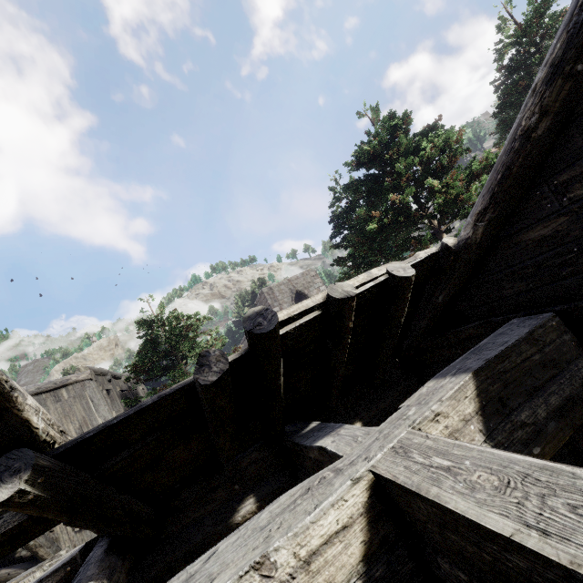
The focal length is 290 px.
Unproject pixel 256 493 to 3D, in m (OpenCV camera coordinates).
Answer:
(-0.45, 2.56, 3.71)

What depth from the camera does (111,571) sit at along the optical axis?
95.6 inches

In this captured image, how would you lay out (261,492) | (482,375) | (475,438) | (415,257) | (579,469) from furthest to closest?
(261,492)
(415,257)
(482,375)
(475,438)
(579,469)

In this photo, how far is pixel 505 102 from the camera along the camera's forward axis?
15.0 metres

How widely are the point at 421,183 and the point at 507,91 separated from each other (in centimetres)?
781

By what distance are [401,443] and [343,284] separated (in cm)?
145

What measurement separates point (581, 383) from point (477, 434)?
3.89ft

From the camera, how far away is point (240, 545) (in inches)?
64.6

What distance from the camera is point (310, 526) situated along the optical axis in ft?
5.19

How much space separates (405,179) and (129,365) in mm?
13648

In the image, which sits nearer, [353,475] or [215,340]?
[353,475]

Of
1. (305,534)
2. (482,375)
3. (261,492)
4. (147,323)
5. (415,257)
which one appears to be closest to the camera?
(305,534)

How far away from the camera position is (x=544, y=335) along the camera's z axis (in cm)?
257

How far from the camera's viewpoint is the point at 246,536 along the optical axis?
1.70 meters

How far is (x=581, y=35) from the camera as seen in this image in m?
2.14

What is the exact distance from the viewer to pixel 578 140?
2432mm

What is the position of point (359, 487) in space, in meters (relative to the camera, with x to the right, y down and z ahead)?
(0.40, 1.15, 1.71)

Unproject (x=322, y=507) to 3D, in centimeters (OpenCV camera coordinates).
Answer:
(17, 121, 162)

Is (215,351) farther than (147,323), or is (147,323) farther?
(147,323)

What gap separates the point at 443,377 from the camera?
8.04 ft

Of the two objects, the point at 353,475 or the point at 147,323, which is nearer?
the point at 353,475

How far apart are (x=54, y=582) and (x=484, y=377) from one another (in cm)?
459

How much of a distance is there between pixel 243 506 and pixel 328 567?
8.22 ft
